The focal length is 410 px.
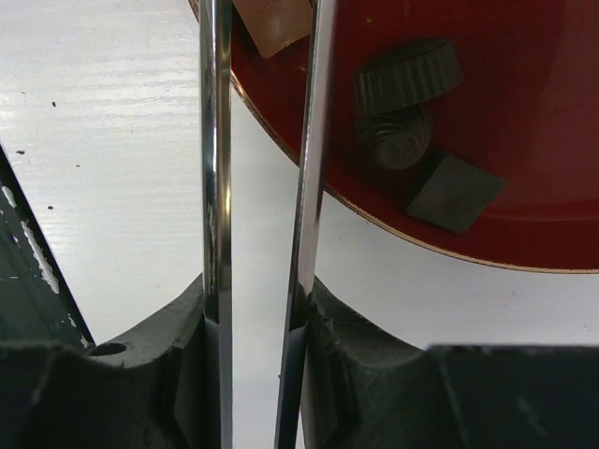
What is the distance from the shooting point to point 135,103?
0.522 feet

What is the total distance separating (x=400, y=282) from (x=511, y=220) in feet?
0.190

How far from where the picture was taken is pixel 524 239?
0.587 ft

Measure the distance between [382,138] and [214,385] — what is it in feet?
0.330

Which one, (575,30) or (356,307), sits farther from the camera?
(356,307)

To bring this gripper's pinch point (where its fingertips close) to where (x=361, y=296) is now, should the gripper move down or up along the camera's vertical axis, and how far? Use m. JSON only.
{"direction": "down", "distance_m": 0.021}

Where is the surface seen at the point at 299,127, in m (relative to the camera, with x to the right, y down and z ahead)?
(-0.001, -0.035, 0.148)

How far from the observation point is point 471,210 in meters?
0.164

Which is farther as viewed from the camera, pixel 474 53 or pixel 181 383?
pixel 474 53

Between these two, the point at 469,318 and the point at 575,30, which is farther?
the point at 469,318

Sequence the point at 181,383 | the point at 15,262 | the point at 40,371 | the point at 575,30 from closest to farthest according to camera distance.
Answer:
the point at 40,371 → the point at 181,383 → the point at 575,30 → the point at 15,262

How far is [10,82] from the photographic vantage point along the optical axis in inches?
6.02

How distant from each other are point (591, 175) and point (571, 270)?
0.040 meters

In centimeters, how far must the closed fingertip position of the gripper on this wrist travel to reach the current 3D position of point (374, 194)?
5.5

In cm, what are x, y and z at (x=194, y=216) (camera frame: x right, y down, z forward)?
(-5.0, -0.4, 18.8)

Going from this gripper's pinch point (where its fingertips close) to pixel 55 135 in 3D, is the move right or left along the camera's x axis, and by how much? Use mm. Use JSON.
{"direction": "left", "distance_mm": 90}

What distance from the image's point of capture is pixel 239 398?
26.5cm

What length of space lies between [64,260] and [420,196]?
0.178m

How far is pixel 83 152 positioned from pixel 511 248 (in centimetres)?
18.7

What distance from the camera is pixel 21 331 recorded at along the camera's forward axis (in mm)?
229

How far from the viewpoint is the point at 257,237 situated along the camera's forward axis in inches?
7.67

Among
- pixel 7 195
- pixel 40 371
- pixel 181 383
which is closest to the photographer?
pixel 40 371

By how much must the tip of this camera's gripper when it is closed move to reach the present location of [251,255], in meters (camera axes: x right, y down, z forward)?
(-0.008, -0.002, 0.052)

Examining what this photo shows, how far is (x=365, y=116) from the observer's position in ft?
0.501

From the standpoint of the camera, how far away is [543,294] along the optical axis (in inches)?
8.48

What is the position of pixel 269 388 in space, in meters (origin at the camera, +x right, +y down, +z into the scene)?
(-0.020, 0.105, 0.258)

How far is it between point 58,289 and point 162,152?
0.356ft
